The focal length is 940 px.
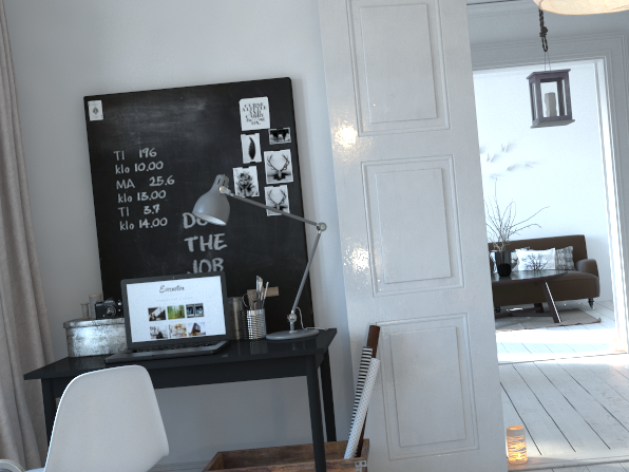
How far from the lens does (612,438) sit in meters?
4.67

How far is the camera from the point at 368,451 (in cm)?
394

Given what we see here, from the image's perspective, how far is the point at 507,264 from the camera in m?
9.83

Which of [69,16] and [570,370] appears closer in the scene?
[69,16]

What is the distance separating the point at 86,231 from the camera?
4450 mm

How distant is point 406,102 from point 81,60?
4.99 feet

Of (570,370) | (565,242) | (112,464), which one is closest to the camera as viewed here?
(112,464)

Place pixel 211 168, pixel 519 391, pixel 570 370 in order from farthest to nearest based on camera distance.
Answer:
1. pixel 570 370
2. pixel 519 391
3. pixel 211 168

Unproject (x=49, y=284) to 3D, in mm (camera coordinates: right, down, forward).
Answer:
(-1231, 227, 4473)

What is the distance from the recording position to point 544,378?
6506 millimetres

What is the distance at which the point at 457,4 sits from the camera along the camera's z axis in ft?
13.7

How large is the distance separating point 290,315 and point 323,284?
34cm

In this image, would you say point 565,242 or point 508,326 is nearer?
point 508,326

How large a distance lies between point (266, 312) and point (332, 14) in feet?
4.50

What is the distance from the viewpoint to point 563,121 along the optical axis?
5.54 metres

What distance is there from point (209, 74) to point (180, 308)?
3.66ft

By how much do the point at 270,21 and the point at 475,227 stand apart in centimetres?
133

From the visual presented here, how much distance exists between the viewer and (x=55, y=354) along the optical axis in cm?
448

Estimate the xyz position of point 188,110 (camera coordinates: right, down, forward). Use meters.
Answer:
(-0.57, -0.57, 4.34)

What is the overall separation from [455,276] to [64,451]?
6.17 feet

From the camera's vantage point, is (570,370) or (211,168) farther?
(570,370)

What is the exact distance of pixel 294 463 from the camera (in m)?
4.07

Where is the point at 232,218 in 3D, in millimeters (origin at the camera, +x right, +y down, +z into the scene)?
(-371, -82, 4323)
